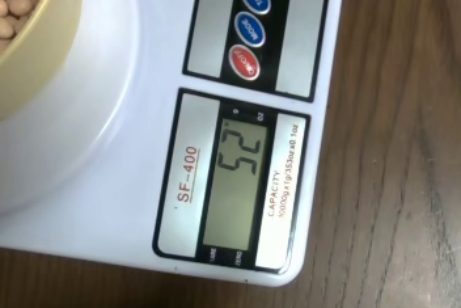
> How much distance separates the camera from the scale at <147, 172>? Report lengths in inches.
The camera is 6.6 in from the scale at <147, 172>.
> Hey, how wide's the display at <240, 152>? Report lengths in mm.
Looks like 19 mm.
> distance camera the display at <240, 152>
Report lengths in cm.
The depth is 17.5 cm.
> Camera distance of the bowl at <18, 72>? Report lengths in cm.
Around 12.0 cm.
